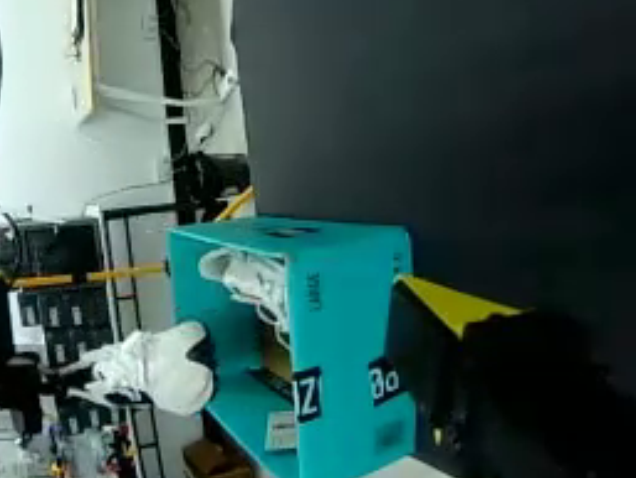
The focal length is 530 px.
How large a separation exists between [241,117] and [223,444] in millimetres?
2249

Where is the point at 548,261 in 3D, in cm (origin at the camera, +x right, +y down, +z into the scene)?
(20.1, 3.0, 42.5)

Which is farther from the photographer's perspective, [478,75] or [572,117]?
[478,75]

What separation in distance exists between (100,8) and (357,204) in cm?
320.0

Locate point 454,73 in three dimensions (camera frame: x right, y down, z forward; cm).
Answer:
(13.5, -14.9, 47.2)

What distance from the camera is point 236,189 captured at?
2685mm

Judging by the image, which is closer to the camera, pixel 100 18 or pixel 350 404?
pixel 350 404

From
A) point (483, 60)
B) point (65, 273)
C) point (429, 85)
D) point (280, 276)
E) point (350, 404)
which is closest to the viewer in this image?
point (483, 60)

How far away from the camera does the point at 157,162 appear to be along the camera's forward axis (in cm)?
325.3

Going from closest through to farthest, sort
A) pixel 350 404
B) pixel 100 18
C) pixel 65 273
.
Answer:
pixel 350 404 < pixel 65 273 < pixel 100 18

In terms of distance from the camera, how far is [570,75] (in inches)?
14.49

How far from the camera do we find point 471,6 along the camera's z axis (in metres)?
0.43

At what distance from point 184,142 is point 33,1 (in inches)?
54.65

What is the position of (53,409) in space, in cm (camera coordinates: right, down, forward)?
(-142.2, 107.2, 263.5)

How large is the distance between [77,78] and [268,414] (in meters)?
2.70

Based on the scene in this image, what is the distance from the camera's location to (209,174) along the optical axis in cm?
254.5

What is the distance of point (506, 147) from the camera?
1.448ft

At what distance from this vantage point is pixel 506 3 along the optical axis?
1.312 feet

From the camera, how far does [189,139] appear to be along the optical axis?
3308 millimetres

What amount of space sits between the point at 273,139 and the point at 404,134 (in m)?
0.30

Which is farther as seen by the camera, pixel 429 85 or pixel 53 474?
pixel 53 474

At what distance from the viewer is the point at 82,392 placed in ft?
2.15

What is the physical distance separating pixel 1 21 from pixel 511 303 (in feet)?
10.83
